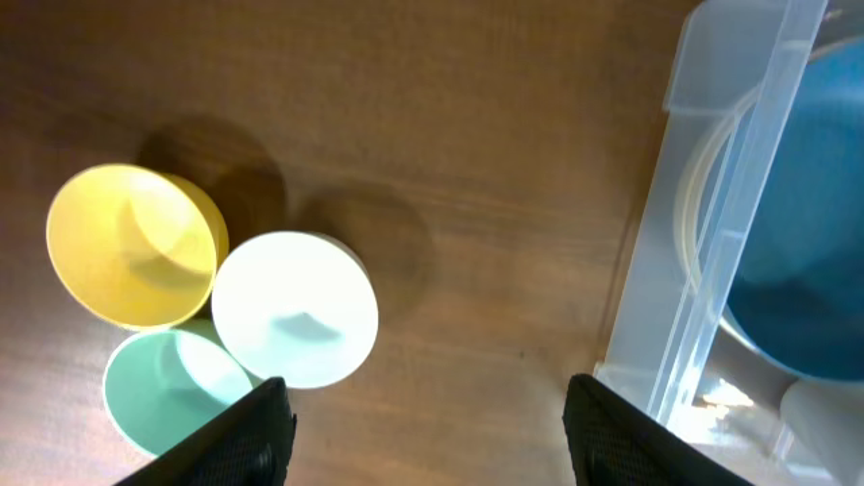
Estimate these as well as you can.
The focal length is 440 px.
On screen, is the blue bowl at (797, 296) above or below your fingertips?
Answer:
above
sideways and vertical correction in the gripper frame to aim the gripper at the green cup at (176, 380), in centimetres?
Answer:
22.4 cm left, 20.1 cm down
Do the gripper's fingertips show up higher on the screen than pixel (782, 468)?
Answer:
yes
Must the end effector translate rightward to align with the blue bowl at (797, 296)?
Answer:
yes
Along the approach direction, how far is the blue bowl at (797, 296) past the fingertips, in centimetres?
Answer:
19.4 cm
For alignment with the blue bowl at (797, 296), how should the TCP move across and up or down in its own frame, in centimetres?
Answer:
26.3 cm right, 9.9 cm down
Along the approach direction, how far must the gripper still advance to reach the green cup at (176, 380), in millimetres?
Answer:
217 mm
